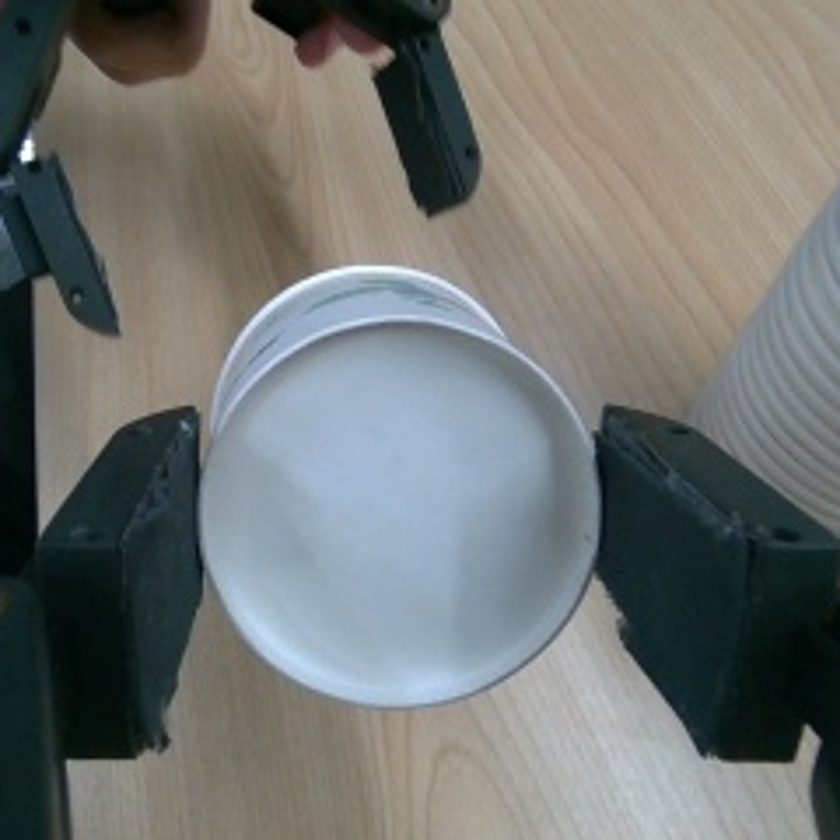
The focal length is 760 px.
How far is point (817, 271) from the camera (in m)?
0.161
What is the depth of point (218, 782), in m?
0.185
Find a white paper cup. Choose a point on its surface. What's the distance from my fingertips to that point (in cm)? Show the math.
Where the fingertips would meet: at (391, 463), depth ≈ 11.2 cm
White paper cup: at (400, 491), depth ≈ 9.2 cm
Ahead = object depth − fingertip depth = 9.2 − 11.2 = -2.0 cm
Right of the fingertips ≈ 0.0 cm
Down from the fingertips ≈ 0.2 cm
Straight-line distance = √(ahead² + right² + down²) = √((-2.0)² + 0.0² + 0.2²) = 2.0 cm
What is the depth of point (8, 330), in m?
0.376
